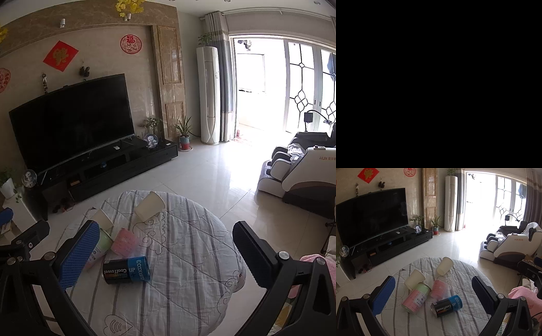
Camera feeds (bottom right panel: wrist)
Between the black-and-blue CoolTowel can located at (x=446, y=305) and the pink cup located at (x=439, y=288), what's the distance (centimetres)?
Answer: 8.4
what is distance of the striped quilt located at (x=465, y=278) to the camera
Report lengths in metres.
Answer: 0.475
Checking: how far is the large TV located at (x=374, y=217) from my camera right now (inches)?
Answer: 49.7
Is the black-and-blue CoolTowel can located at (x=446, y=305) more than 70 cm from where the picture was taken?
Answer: No
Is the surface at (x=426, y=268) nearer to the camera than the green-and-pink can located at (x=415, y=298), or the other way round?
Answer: green-and-pink can located at (x=415, y=298)
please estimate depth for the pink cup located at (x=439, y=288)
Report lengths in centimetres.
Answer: 36.3
